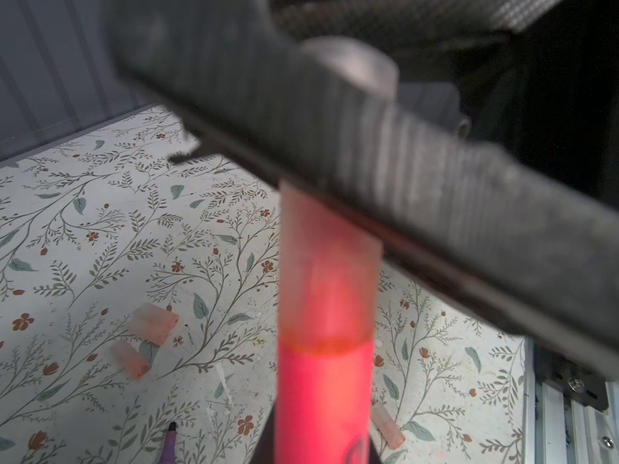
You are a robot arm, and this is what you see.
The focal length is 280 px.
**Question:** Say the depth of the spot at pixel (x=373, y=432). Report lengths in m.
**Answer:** 0.26 m

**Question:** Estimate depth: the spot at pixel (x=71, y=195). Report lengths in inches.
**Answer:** 15 in

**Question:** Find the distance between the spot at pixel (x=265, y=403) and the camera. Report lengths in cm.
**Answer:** 26 cm

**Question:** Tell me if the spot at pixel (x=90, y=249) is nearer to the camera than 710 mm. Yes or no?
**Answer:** yes

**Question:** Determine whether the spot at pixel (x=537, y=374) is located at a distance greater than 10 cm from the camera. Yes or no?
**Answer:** yes

